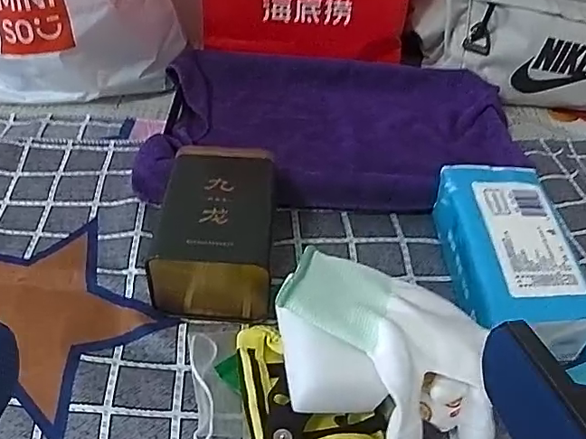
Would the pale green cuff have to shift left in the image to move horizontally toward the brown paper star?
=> yes
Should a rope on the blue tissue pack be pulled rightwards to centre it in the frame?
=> no
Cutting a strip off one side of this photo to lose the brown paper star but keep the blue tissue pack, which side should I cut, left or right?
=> left
